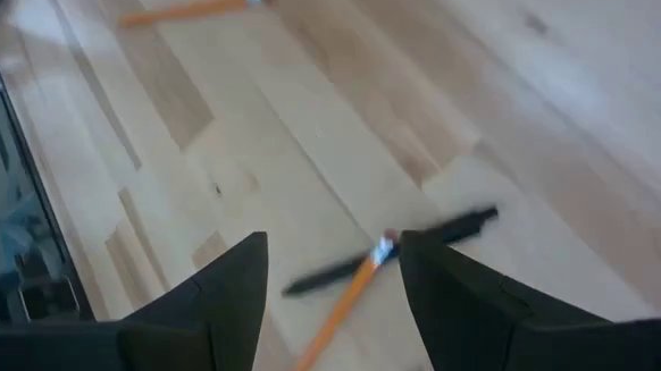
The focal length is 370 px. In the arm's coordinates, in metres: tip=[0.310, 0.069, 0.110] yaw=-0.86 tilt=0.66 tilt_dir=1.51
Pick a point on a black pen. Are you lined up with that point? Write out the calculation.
Black pen: at (390, 256)
Where the gripper would land if lowered straight down: (420, 227)
Gap right in the image ≈ -0.018 m
Gap up in the image ≈ -0.018 m
Image right, in the arm's axes = (cos(yaw), sin(yaw)) = (cos(-0.86), sin(-0.86)) = (0.652, -0.758)
Image up, in the arm's axes = (-sin(yaw), cos(yaw)) = (0.758, 0.652)
Move = gap right × image right + gap up × image up = -0.018 × (0.652, -0.758) + (-0.018) × (0.758, 0.652) = (-0.025, 0.002) m
New position = tip + move = (0.310, 0.069) + (-0.025, 0.002) = (0.285, 0.071) m
Distance to move = √((-0.025)² + 0.002²) = 0.025 m
Lined up (within 0.02 m)? 0.025 ≥ 0.02, so no
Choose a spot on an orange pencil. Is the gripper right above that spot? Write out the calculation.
Orange pencil: at (339, 303)
Where the gripper would land if lowered straight down: (420, 227)
Gap right in the image ≈ -0.049 m
Gap up in the image ≈ -0.048 m
Image right, in the arm's axes = (cos(yaw), sin(yaw)) = (cos(-0.86), sin(-0.86)) = (0.652, -0.758)
Image up, in the arm's axes = (-sin(yaw), cos(yaw)) = (0.758, 0.652)
Move = gap right × image right + gap up × image up = -0.049 × (0.652, -0.758) + (-0.048) × (0.758, 0.652) = (-0.068, 0.006) m
New position = tip + move = (0.310, 0.069) + (-0.068, 0.006) = (0.242, 0.075) m
Distance to move = √((-0.068)² + 0.006²) = 0.068 m
Lined up (within 0.02 m)? 0.068 ≥ 0.02, so no
